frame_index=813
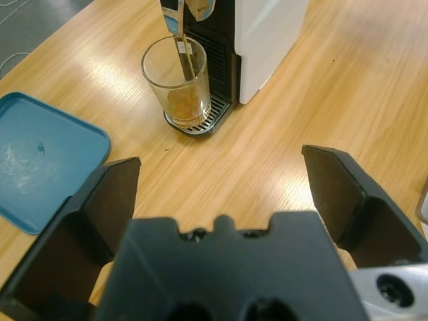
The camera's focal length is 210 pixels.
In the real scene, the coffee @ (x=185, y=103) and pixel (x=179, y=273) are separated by 23 cm, point to point.
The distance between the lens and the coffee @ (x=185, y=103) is 26 cm.
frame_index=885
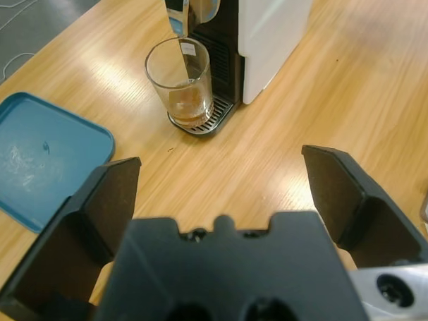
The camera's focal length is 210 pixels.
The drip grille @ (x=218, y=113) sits 31 cm from the camera.
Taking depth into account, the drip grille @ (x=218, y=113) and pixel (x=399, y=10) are 43 cm apart.
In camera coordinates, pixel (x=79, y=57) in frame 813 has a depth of 40 cm.
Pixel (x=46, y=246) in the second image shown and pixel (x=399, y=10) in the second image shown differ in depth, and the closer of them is pixel (x=46, y=246) in the second image shown.
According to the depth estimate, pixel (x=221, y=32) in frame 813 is 22 cm from the camera.
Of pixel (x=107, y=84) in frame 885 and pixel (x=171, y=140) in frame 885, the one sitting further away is pixel (x=107, y=84) in frame 885.
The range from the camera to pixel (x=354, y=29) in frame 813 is 39 cm.
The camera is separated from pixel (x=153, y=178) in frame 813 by 30 cm.
